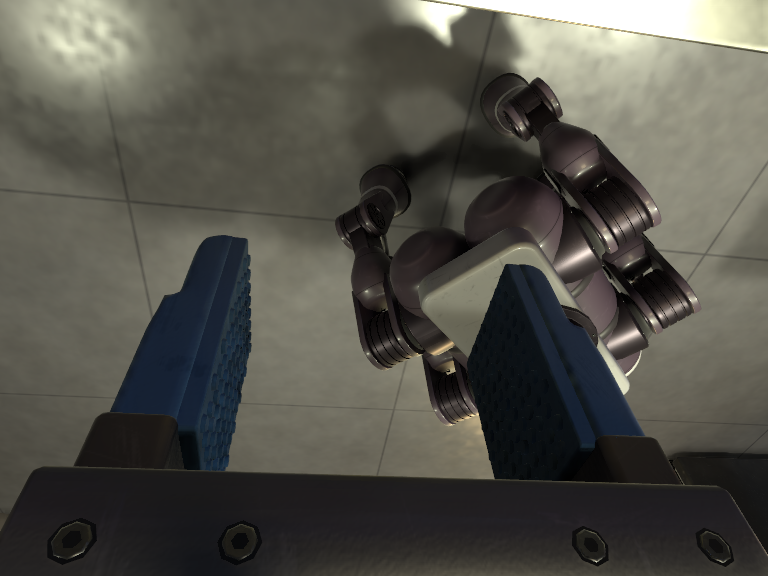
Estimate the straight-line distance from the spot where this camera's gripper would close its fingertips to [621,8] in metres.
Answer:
0.28

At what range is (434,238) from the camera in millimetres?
772

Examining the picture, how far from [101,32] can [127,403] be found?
1190 millimetres

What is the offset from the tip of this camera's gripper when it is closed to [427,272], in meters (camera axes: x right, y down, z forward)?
(0.069, -0.029, 0.618)

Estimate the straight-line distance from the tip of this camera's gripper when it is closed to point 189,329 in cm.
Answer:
5.3

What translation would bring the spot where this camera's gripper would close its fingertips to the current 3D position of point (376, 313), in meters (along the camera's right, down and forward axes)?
(-0.011, 0.043, 0.809)

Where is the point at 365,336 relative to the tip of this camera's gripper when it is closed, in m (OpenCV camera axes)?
(-0.029, 0.079, 0.737)

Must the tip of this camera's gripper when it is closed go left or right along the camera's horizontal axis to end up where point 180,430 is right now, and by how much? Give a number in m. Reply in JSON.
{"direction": "left", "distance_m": 0.027}

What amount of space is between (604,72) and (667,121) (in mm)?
220

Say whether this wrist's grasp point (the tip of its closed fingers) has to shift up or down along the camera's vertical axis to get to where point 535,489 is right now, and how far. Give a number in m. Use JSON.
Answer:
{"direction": "down", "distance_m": 0.022}

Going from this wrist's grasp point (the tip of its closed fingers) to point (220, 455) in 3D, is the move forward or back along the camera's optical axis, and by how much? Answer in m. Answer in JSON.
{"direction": "back", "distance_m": 0.034}

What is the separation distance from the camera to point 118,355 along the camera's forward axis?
1.59 metres

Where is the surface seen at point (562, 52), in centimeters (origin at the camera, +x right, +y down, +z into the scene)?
(38.5, -50.8, 107.4)

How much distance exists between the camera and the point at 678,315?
0.83m

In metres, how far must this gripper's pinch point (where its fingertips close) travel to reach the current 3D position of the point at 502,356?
0.04

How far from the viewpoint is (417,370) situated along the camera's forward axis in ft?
5.64

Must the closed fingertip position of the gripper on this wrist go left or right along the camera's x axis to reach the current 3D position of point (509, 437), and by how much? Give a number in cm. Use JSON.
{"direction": "right", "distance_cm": 3.2}

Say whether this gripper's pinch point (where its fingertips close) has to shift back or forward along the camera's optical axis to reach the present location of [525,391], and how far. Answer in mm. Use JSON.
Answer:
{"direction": "back", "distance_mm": 26}

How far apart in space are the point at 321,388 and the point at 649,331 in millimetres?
1158

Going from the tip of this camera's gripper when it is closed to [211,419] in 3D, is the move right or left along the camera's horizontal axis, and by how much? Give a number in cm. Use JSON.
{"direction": "left", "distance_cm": 2.6}
